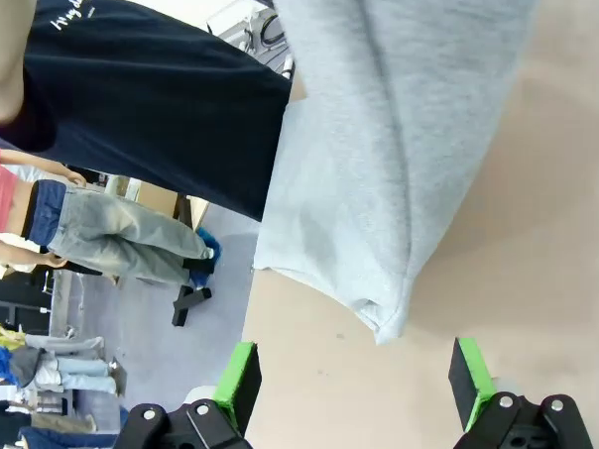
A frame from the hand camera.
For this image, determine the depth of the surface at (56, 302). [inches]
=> 163.5 in
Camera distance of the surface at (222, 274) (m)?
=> 2.010 m
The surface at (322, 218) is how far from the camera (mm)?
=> 494 mm
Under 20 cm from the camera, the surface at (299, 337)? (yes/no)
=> no
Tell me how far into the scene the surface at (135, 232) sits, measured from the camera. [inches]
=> 68.8 in
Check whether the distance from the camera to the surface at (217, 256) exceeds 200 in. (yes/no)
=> no
